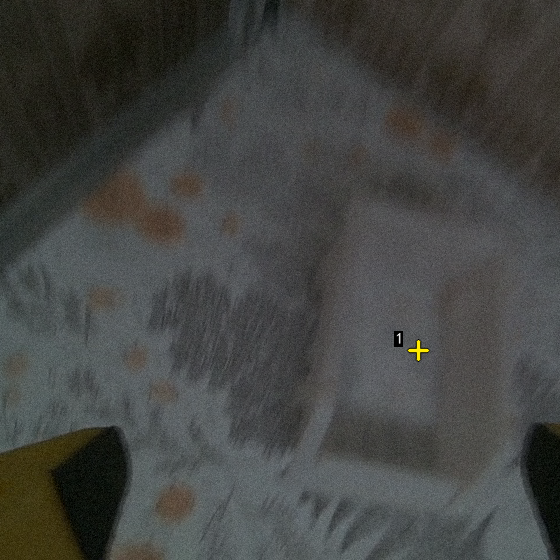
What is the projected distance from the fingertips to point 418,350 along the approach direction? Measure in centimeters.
22.4 centimetres
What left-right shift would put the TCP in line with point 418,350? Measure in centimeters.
Right by 7.6 centimetres
